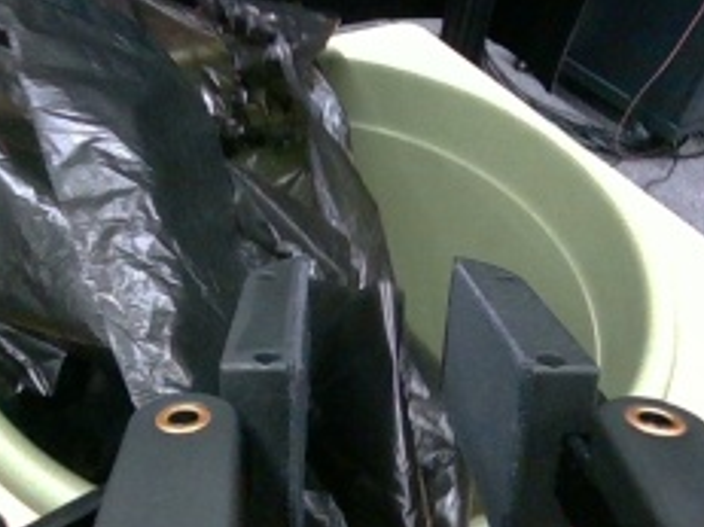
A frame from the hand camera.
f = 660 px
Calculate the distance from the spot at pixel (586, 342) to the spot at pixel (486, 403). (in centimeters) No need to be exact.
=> The distance is about 15cm.
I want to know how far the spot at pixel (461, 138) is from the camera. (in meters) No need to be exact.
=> The camera is 0.28m from the spot at pixel (461, 138).
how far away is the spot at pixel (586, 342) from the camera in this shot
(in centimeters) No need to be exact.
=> Looks like 23cm.
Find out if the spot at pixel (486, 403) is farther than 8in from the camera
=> No
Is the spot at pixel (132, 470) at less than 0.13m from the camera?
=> Yes
